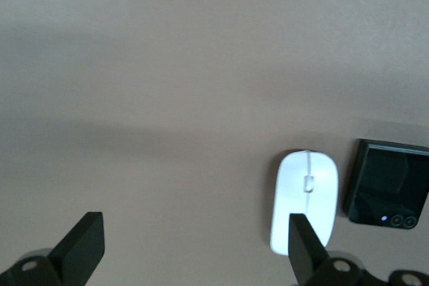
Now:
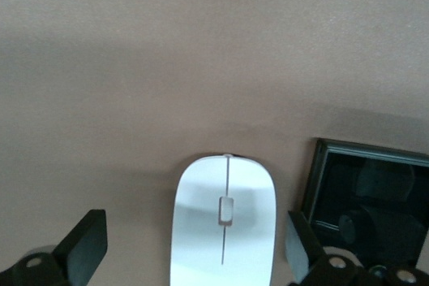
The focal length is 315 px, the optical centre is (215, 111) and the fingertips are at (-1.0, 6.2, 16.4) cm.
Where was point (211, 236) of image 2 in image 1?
[299, 198]
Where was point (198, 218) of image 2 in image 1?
[291, 187]
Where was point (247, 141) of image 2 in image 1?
[317, 141]
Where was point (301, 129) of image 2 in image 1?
[350, 133]
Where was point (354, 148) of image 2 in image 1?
[385, 145]
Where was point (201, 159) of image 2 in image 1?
[292, 153]
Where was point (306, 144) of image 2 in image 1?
[353, 143]
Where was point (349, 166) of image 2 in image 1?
[381, 156]
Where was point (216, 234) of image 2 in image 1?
[302, 197]
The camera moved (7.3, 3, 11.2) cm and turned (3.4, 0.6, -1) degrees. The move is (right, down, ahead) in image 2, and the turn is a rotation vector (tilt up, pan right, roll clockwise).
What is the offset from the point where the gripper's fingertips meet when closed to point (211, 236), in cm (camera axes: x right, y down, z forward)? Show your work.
Same point in image 1: (299, 198)
Lens distortion: small
With the camera's turn undone = (299, 198) rotated by (-3.4, -0.6, 1) degrees = (295, 220)
Parallax in x = 295 - 211 = 84 px
Pixels from centre = 295 - 215 = 80 px
Depth = (focal length × move right - pixels from centre × move ahead) / parallax = (315 × 7.3 - 80 × 11.2) / 84 = (2299.5 - 896) / 84 = 1403.5 / 84 = 16.7 cm
Right of the camera = (x - centre x) × depth / focal length = (211 - 215) × 16.7 / 315 = -0.2 cm
Down from the camera = (y - centre y) × depth / focal length = (236 - 111) × 16.7 / 315 = 6.6 cm
Offset = (right, down, depth) - fingertips = (-0.2, 6.6, 16.7) - (-1.0, 6.2, 16.4) = (0.8, 0.4, 0.3) cm
Would the fingertips close on that exact spot? yes
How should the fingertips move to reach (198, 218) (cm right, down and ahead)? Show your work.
Same point in image 1: (291, 187)
Lens distortion: small
With the camera's turn undone = (291, 187) rotated by (-3.4, -0.6, 1) degrees = (287, 208)
Parallax in x = 287 - 198 = 89 px
Pixels from centre = 287 - 215 = 72 px
Depth = (focal length × move right - pixels from centre × move ahead) / parallax = (315 × 7.3 - 72 × 11.2) / 89 = (2299.5 - 806.4) / 89 = 1493.1 / 89 = 16.8 cm
Right of the camera = (x - centre x) × depth / focal length = (198 - 215) × 16.8 / 315 = -0.9 cm
Down from the camera = (y - centre y) × depth / focal length = (218 - 111) × 16.8 / 315 = 5.7 cm
Offset = (right, down, depth) - fingertips = (-0.9, 5.7, 16.8) - (-1.0, 6.2, 16.4) = (0.1, -0.5, 0.4) cm
Would the fingertips close on that exact spot? yes
